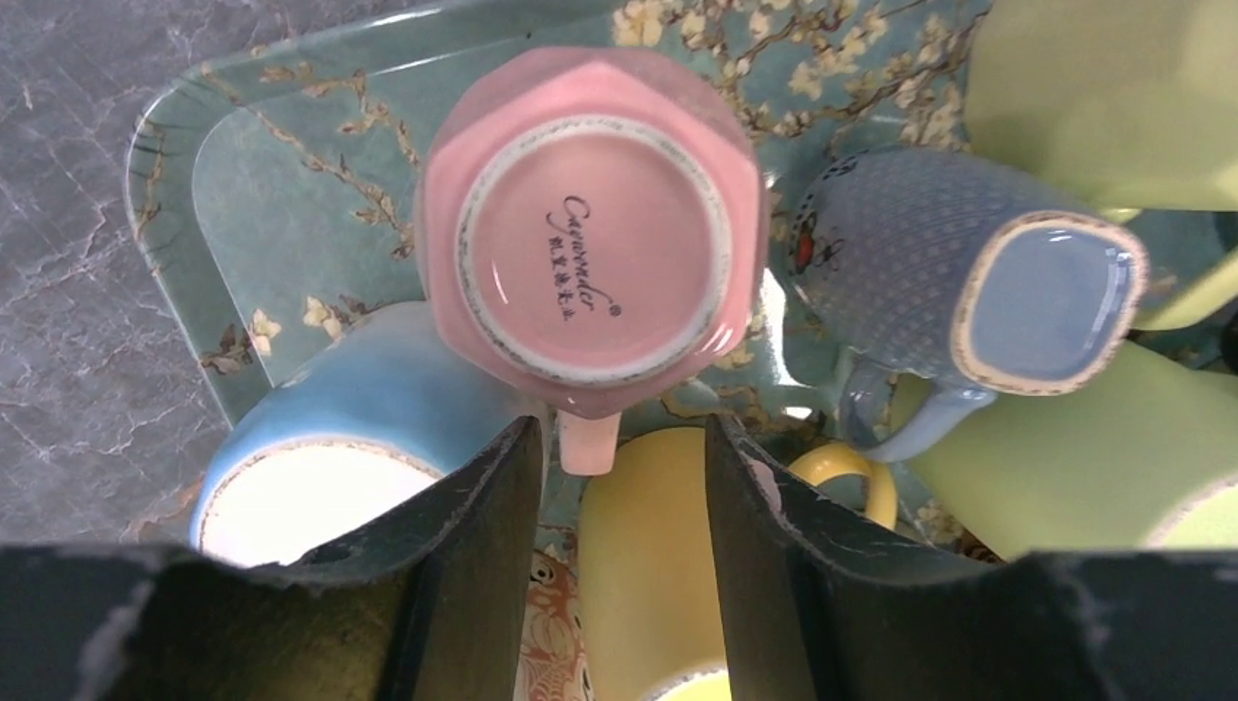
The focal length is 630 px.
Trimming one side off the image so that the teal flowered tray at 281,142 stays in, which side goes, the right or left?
Right
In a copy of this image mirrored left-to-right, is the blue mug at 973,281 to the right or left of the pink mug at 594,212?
Left
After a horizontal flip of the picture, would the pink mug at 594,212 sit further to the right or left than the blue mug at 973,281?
Right
